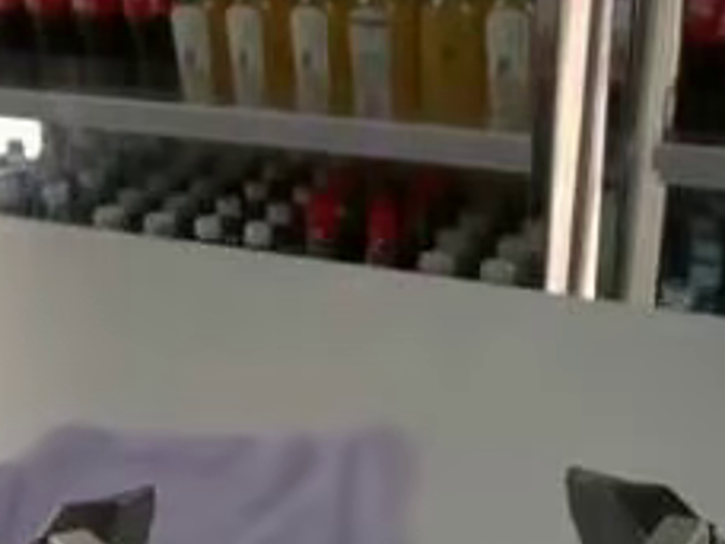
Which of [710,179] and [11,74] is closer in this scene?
[710,179]

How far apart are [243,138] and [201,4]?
15.2cm

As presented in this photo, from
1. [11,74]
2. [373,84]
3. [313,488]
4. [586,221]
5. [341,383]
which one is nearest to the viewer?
[313,488]

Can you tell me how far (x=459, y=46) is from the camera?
1061 millimetres

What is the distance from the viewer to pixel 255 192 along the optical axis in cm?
135.0

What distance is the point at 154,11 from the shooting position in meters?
1.187

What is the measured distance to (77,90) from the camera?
1.256 m

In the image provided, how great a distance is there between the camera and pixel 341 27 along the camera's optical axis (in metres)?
1.104

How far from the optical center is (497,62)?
3.410 feet

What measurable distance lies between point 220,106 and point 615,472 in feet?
2.787

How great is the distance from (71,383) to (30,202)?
0.962 meters

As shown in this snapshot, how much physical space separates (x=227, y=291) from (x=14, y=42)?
867mm

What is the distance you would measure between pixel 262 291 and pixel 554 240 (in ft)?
1.476

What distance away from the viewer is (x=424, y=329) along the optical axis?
50.8 centimetres

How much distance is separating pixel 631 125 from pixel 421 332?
53.6 cm

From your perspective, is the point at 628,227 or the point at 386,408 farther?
the point at 628,227

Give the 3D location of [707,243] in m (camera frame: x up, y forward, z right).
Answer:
(0.031, 1.134, 0.368)

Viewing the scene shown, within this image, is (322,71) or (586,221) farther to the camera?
(322,71)

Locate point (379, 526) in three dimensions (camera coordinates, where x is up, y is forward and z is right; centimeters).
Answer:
(-9.0, 37.5, 0.6)

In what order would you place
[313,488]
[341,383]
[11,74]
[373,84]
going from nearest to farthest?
[313,488]
[341,383]
[373,84]
[11,74]

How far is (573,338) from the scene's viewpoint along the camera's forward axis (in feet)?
1.627

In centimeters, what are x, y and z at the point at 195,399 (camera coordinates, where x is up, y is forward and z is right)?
(-5.5, 45.7, -7.3)

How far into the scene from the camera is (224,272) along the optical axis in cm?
57.8
